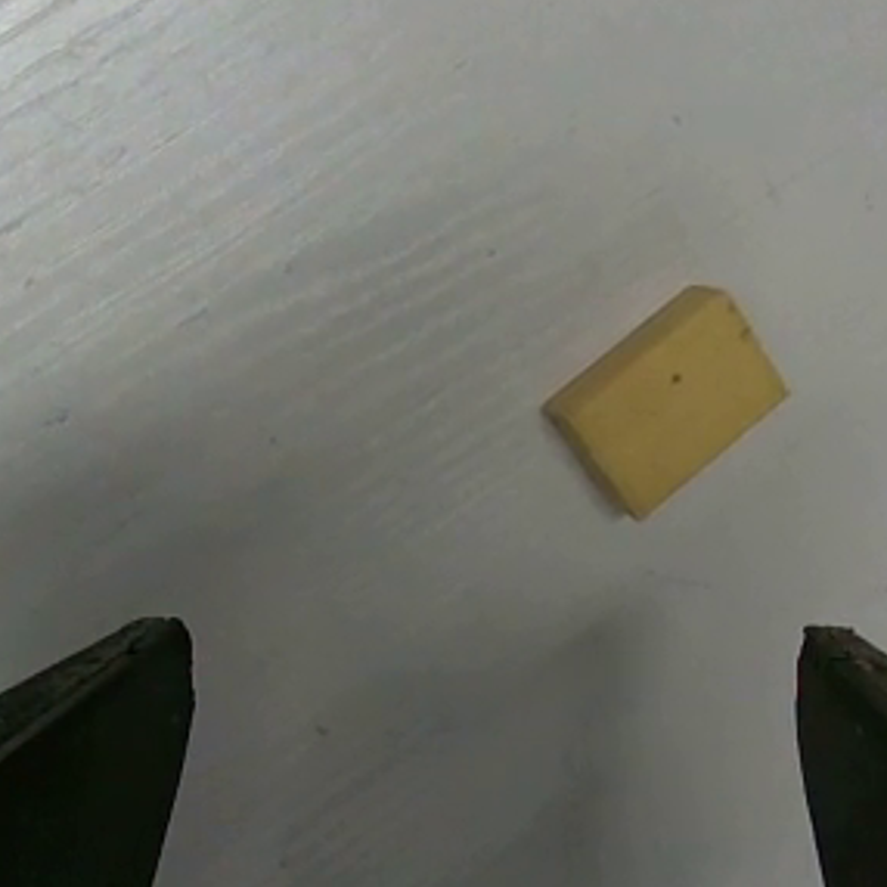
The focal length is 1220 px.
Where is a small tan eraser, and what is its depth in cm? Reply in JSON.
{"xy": [649, 417], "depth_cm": 18.7}
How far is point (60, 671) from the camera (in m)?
0.12
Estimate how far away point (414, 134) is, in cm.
17.6
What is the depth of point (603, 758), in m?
0.21
